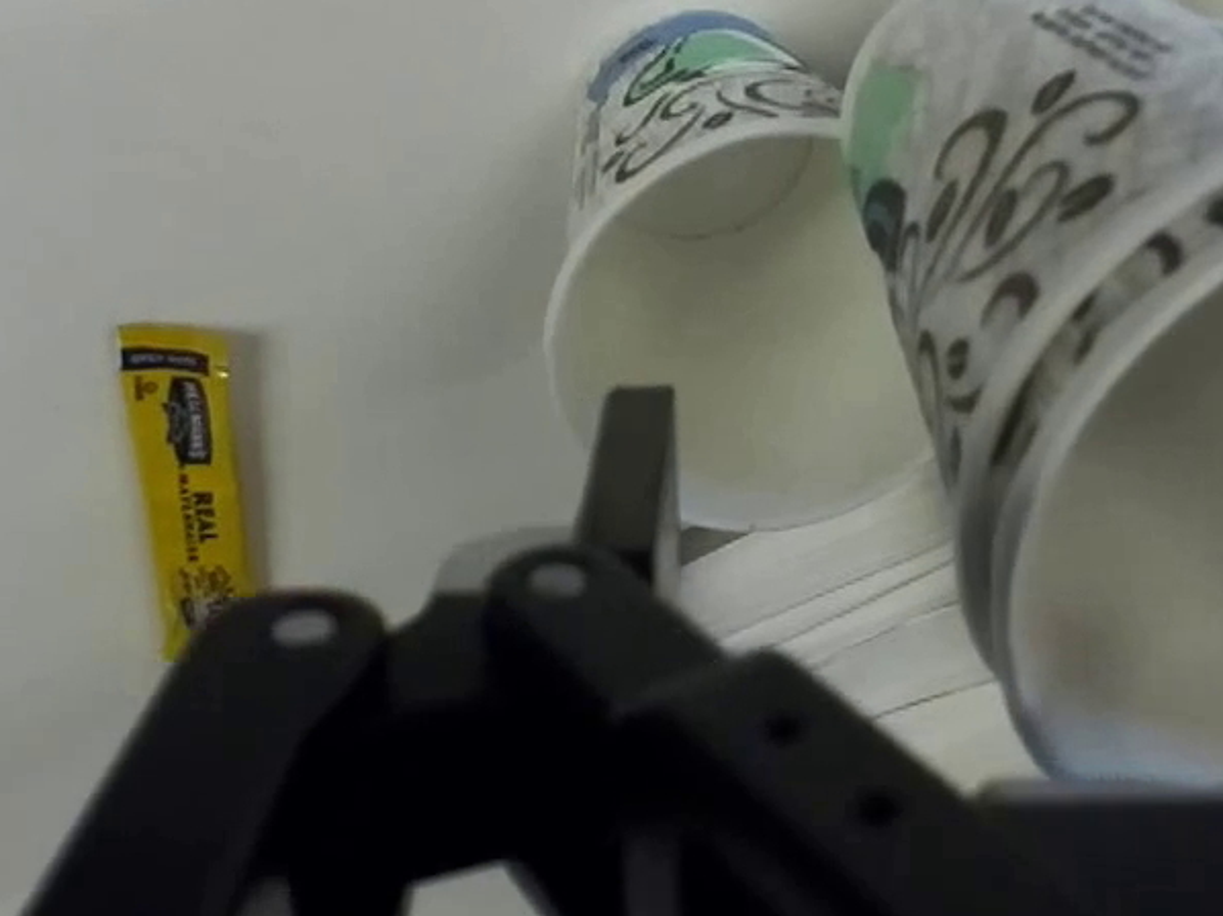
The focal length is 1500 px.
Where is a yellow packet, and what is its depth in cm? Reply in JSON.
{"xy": [187, 479], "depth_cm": 38.8}
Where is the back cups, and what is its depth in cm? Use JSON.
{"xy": [749, 315], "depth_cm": 37.1}
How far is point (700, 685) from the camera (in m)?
0.098
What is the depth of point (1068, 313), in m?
0.156
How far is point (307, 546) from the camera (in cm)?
41.1
